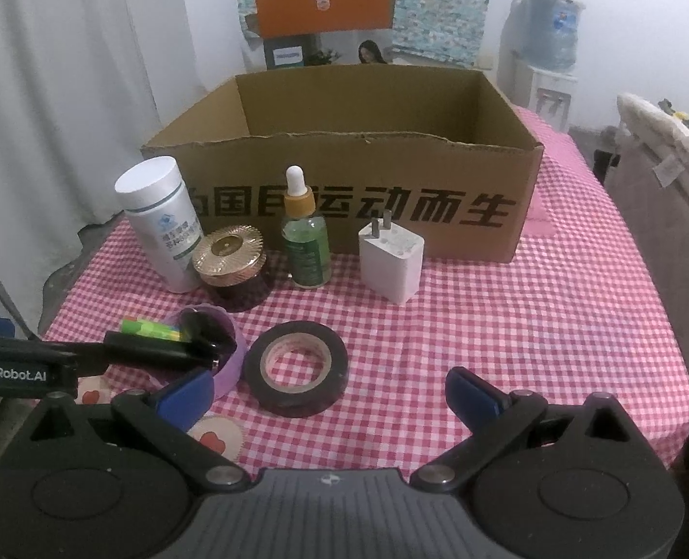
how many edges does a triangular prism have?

nine

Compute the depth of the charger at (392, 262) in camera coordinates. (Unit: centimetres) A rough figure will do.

24

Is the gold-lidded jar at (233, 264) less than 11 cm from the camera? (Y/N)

N

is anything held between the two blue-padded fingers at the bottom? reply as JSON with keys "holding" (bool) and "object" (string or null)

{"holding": false, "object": null}

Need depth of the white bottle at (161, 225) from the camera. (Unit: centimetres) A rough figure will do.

24

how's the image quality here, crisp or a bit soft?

a bit soft and grainy

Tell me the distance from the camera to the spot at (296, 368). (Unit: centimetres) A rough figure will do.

24

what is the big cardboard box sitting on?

a table with a checkered cloth

